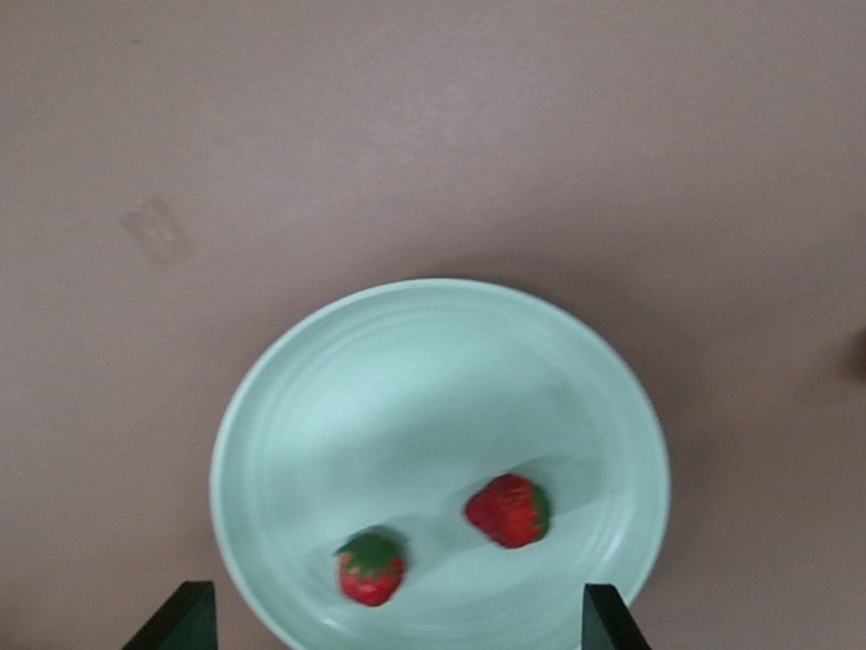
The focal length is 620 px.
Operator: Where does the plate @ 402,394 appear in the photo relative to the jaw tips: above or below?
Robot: above
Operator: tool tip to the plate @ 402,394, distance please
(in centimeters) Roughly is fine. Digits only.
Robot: 13
